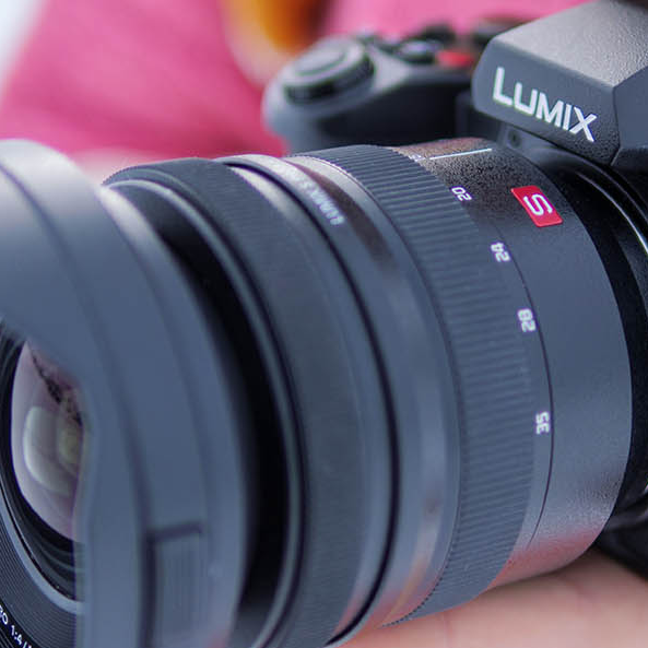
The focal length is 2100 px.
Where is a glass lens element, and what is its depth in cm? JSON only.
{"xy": [47, 439], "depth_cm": 35.5}
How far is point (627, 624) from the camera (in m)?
0.41
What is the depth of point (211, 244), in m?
0.35
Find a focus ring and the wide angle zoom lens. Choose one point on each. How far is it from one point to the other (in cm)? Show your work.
Focus ring: at (470, 362), depth: about 36.4 cm
Wide angle zoom lens: at (412, 374), depth: about 35.6 cm
Offset in the image plane: about 1.0 cm
Depth offset = 36.4 - 35.6 = 0.8 cm
Total distance = sqrt(offset in the image plane^2 + depth offset^2) = sqrt(1.0^2 + 0.8^2) = 1.3 cm
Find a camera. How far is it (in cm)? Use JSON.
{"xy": [379, 362], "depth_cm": 35.4}
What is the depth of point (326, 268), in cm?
35.5
